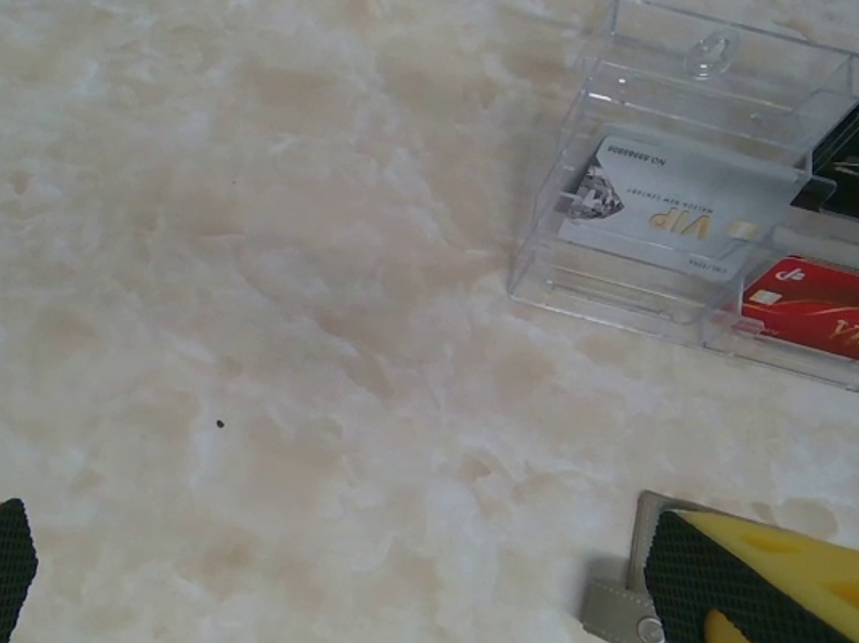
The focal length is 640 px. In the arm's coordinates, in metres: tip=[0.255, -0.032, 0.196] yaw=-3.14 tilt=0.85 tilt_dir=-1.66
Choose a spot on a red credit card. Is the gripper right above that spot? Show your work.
Red credit card: at (806, 303)
Spot straight below the gripper: (292, 558)
Offset right in the image ≈ 0.231 m
Offset up in the image ≈ 0.111 m
Image right, in the arm's axes = (cos(yaw), sin(yaw)) = (cos(-3.14), sin(-3.14)) = (-1.000, -0.002)
Image up, in the arm's axes = (-sin(yaw), cos(yaw)) = (0.002, -1.000)
Move = offset right · image right + offset up · image up = 0.231 · (-1.000, -0.002) + 0.111 · (0.002, -1.000) = (-0.231, -0.111) m
New position = tip + move = (0.255, -0.032) + (-0.231, -0.111) = (0.024, -0.143) m
Length of the move = √((-0.231)² + (-0.111)²) = 0.256 m
Lined up (within 0.02 m)? 0.256 ≥ 0.02, so no
